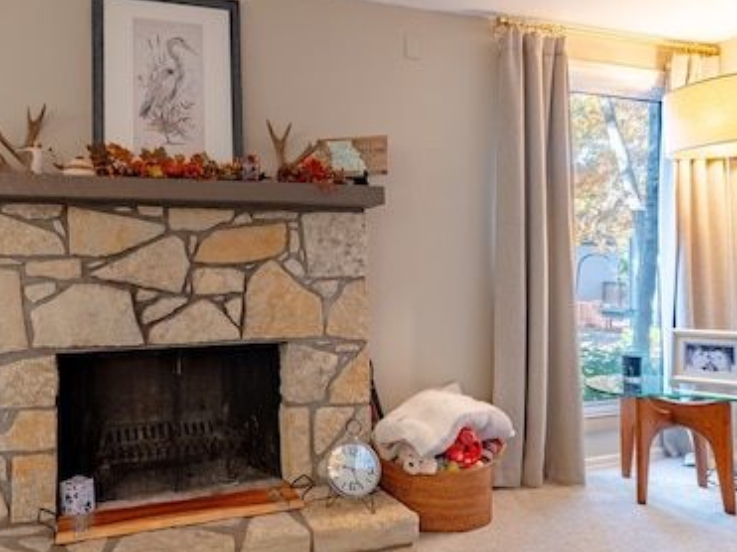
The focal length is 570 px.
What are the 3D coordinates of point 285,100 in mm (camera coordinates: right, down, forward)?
(-376, -774, 2475)

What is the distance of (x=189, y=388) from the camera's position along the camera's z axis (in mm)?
2343

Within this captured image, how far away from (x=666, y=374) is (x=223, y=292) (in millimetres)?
2331

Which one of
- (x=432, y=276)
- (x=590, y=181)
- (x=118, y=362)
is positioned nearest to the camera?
(x=118, y=362)

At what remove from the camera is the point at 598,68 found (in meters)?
3.25

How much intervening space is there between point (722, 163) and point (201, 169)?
113 inches

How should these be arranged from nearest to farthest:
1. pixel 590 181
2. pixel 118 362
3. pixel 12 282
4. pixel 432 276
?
1. pixel 12 282
2. pixel 118 362
3. pixel 432 276
4. pixel 590 181

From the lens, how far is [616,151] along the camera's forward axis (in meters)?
3.51

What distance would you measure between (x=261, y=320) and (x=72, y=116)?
43.2 inches

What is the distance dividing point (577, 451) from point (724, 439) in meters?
0.58

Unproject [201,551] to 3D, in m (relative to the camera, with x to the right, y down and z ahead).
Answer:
(-0.55, 0.90, 1.84)

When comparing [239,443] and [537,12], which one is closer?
[239,443]

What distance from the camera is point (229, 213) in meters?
2.14

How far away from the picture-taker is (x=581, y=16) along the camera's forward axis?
9.91ft

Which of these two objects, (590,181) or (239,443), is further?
(590,181)

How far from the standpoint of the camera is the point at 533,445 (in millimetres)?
2935

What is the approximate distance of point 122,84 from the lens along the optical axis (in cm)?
213

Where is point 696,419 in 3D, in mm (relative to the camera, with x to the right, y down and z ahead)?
(1381, 618, 2818)

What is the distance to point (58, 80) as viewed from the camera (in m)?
2.05

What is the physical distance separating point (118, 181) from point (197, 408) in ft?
3.44

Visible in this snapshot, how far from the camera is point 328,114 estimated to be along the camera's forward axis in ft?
8.48

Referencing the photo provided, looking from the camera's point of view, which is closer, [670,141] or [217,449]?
[217,449]

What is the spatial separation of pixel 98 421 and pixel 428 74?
2168mm
